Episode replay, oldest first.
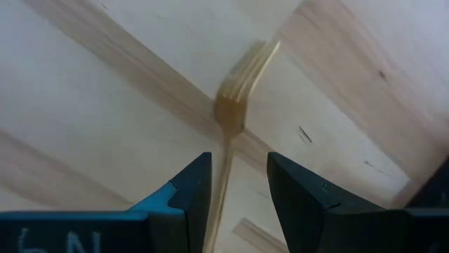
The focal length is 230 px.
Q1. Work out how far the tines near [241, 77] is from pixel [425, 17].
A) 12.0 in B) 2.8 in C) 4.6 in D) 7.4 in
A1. C) 4.6 in

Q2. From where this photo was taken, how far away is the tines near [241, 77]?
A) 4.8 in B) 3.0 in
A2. A) 4.8 in

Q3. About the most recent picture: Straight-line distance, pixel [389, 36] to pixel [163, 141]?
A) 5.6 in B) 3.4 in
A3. A) 5.6 in

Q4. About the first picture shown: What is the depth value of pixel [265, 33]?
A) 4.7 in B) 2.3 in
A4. A) 4.7 in

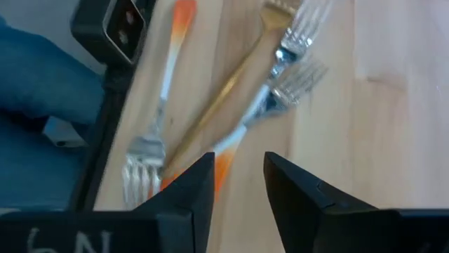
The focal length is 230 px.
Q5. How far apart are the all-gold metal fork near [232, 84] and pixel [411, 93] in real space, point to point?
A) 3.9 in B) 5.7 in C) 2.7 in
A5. B) 5.7 in

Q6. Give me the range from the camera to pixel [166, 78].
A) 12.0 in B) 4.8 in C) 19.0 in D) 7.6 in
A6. D) 7.6 in

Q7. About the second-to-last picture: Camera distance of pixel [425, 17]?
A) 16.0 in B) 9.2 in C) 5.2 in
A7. C) 5.2 in

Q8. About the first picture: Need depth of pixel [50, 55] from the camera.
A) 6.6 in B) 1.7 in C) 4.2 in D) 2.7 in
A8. C) 4.2 in

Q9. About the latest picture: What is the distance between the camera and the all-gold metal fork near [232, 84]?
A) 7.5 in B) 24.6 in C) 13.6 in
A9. A) 7.5 in

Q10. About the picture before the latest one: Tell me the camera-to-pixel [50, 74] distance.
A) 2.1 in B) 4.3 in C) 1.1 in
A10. B) 4.3 in

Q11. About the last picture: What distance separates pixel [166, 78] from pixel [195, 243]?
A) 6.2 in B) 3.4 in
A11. A) 6.2 in

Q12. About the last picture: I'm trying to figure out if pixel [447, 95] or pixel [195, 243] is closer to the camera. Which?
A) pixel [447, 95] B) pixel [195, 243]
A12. B) pixel [195, 243]

